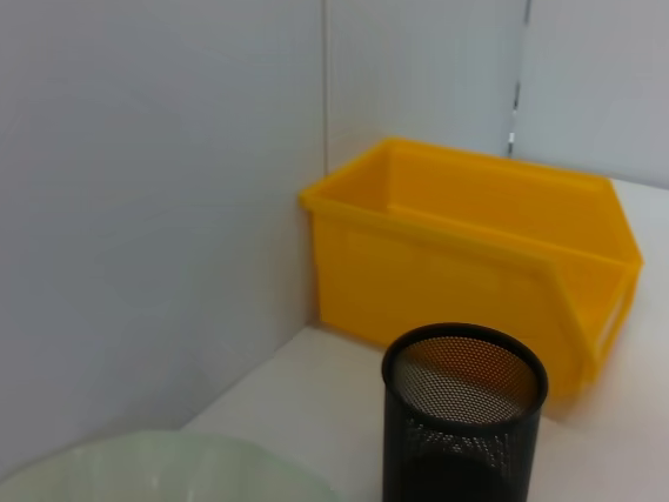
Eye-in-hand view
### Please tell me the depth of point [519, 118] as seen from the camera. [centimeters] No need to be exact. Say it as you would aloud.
eighty-seven centimetres

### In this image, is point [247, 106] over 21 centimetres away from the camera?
yep

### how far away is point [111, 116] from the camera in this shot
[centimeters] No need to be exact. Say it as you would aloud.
thirty-six centimetres

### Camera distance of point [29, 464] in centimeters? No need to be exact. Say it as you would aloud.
thirty-seven centimetres

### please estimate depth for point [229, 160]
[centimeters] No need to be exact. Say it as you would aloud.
forty-five centimetres

